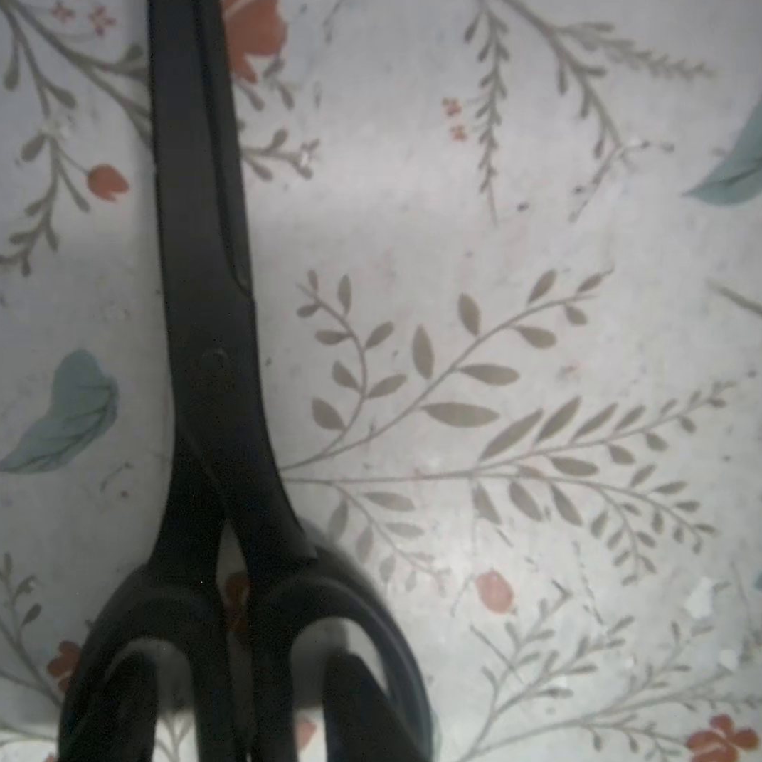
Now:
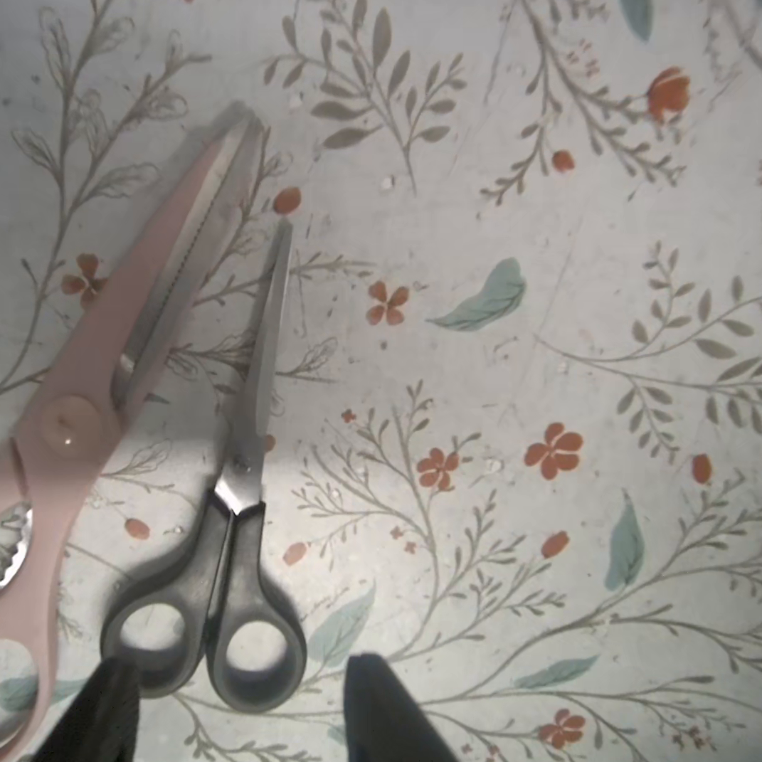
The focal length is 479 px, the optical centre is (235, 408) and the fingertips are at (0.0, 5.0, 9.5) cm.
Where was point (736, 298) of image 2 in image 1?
[473, 329]
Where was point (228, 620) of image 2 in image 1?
out of view
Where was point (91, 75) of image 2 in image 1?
out of view
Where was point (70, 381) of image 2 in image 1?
out of view
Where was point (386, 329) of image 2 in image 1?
out of view
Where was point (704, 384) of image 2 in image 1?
[459, 470]
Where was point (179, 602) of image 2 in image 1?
out of view
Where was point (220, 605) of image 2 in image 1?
out of view
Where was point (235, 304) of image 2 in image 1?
out of view
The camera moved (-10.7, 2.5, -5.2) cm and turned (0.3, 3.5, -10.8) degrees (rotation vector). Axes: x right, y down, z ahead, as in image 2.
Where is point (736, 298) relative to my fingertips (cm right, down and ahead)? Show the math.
In image 1: (473, 329)
Lens distortion: small
Without the rotation = (473, 329) rotated by (-0.3, -3.5, 10.8) degrees = (447, 376)
Disparity in x = 447 - 736 = -289 px
Pixels from centre = 447 - 235 = 212 px
Depth = (focal length * move right - pixels from centre * move ahead) / disparity = (479 * (-10.7) - 212 * (-5.2)) / (-289) = (-5125.3 - (-1102.4)) / (-289) = -4022.9 / (-289) = 13.9 cm
Right of the camera ~ 14.6 cm
Down from the camera ~ -3.0 cm
Offset = (right, down, depth) - fingertips = (14.6, -3.0, 13.9) - (0.0, 5.0, 9.5) = (14.6, -8.0, 4.4) cm
Between the fingers? no
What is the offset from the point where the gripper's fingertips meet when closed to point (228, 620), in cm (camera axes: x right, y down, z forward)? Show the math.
In image 1: out of view, so can't triangulate
Estimated depth ~ 14.7 cm
Right of the camera ~ -0.2 cm
Down from the camera ~ 6.1 cm
Offset = (right, down, depth) - fingertips = (-0.2, 6.1, 14.7) - (0.0, 5.0, 9.5) = (-0.2, 1.1, 5.2) cm
Between the fingers? no
